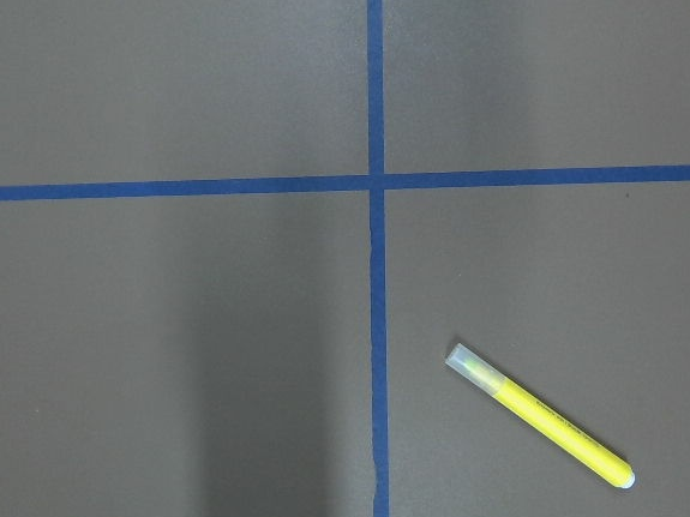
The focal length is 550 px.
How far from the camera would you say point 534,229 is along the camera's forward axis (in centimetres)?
35.5

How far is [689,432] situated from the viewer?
34.2cm

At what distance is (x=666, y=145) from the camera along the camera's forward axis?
0.350 metres

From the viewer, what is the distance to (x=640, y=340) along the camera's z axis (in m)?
0.347

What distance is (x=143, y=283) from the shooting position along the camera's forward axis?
0.376 metres

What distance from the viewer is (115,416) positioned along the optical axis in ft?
1.226

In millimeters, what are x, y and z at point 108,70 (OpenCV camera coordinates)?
(-162, -129, 383)

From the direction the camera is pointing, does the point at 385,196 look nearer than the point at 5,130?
Yes

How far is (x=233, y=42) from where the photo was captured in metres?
0.377

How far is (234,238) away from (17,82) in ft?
0.621

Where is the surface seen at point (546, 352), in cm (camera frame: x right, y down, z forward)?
(12.9, 6.0, 35.1)

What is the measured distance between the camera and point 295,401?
363 millimetres

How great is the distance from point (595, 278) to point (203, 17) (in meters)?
0.313

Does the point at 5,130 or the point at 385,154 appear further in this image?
the point at 5,130

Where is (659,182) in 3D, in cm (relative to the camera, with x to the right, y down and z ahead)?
(20.0, -4.8, 34.9)

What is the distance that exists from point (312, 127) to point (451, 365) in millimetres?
180

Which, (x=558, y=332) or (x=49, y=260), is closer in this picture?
(x=558, y=332)

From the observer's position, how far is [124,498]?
0.371 metres

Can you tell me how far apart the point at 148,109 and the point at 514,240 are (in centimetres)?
26.0

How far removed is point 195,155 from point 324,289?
12.6 cm

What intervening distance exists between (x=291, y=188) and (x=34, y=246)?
18.2cm
